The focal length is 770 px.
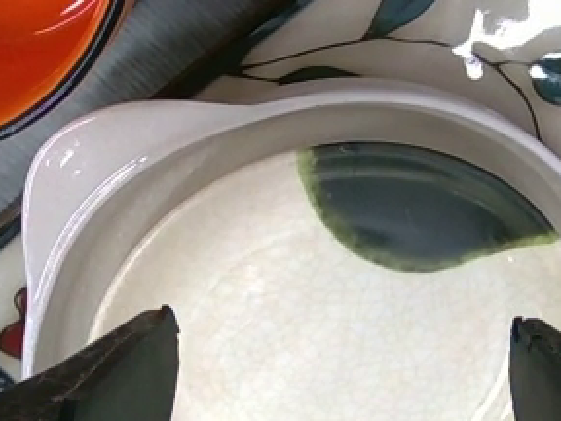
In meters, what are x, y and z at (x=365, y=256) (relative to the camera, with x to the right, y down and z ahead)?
(0.025, 0.013, 0.222)

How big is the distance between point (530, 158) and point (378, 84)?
0.160ft

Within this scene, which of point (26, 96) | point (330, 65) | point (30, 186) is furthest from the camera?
point (330, 65)

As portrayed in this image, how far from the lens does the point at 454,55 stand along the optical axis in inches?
8.64

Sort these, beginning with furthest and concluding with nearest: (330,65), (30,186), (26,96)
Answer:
(330,65), (30,186), (26,96)

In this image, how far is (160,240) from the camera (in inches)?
7.95

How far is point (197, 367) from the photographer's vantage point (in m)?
0.230

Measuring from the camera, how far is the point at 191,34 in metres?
0.224

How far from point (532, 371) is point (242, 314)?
0.372ft

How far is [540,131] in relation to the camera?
0.229 metres

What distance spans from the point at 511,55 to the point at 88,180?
123 mm

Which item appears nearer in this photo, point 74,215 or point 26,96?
point 26,96

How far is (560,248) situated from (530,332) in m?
0.094

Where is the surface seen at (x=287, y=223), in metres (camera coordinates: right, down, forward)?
(0.002, 0.004, 0.214)

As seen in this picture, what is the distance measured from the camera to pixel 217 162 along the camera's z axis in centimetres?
19.7

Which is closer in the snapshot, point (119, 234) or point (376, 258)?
point (119, 234)

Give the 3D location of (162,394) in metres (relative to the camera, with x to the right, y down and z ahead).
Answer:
(-0.021, 0.033, 0.139)

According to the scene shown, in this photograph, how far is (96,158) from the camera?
19.2 centimetres

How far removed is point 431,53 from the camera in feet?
0.718

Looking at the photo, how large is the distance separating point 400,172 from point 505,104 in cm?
4.8

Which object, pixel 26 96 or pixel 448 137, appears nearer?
pixel 26 96

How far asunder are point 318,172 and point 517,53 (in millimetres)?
70

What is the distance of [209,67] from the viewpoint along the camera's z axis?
21.0 cm
